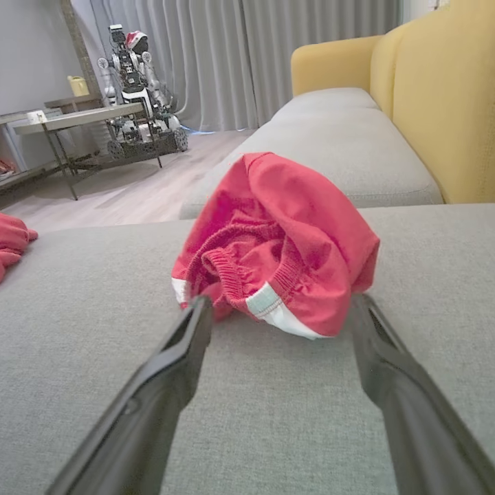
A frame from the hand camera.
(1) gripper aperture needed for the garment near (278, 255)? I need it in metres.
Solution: Around 0.115 m
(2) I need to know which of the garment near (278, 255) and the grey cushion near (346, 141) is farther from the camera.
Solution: The grey cushion
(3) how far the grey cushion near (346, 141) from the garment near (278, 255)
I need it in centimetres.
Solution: Around 73.2 cm
